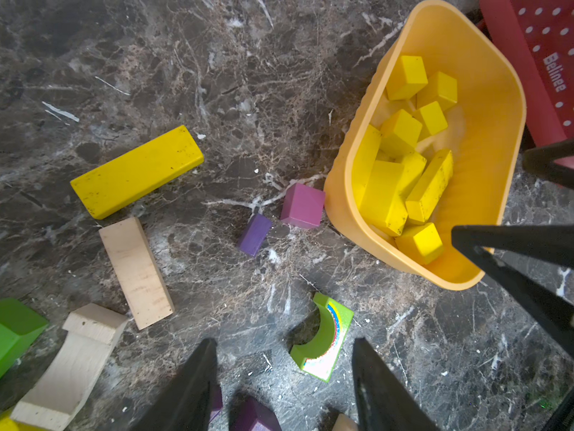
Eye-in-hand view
camera to the plain wooden bar at column 136, row 272 distance pls
A) 0.099 m
B) 0.178 m
C) 0.575 m
D) 0.320 m
Answer:
B
Measure longest side of the plain wooden bar at column 136, row 272.
A) 0.107 m
B) 0.052 m
C) 0.075 m
D) 0.153 m
Answer:
C
How far is the green arch block at column 322, row 336 from where the picture was taken?
A) 0.217 m
B) 0.103 m
Answer:
A
Estimate the real-world distance between the plain wooden bar at column 136, row 272 and the green arch block at column 322, row 336.
A) 0.296 m
B) 0.088 m
C) 0.048 m
D) 0.162 m
Answer:
D
